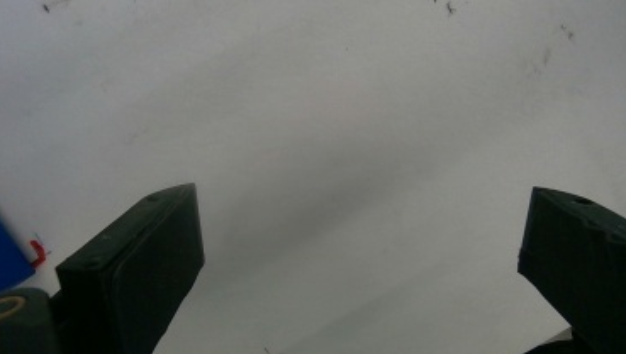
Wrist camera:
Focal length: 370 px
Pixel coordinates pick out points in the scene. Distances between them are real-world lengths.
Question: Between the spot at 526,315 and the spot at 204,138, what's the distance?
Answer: Approx. 16.3cm

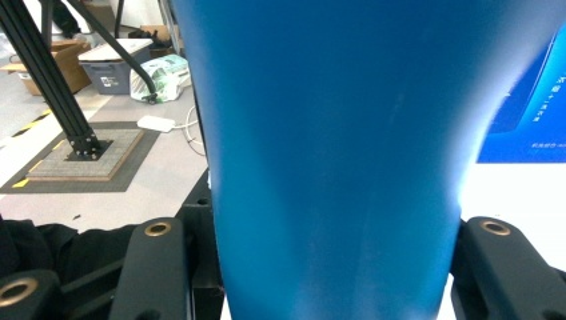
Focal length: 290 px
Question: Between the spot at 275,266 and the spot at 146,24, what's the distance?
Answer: Approx. 366.9cm

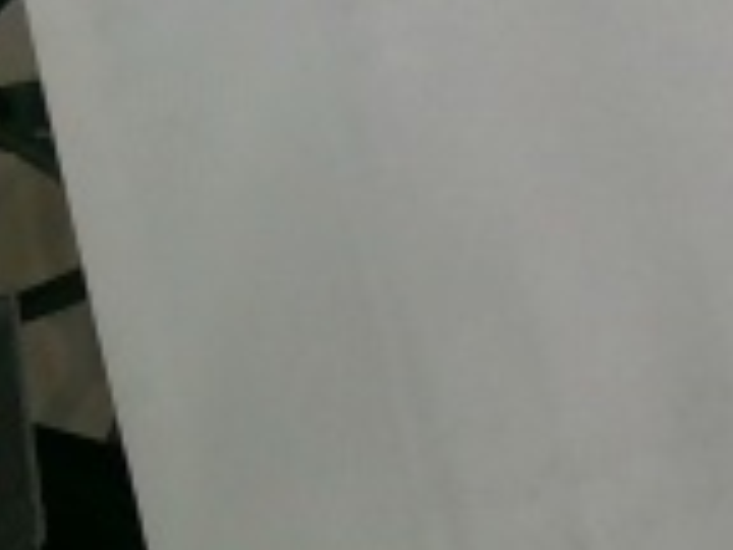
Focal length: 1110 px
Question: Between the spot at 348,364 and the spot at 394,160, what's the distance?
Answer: Approx. 3.5cm

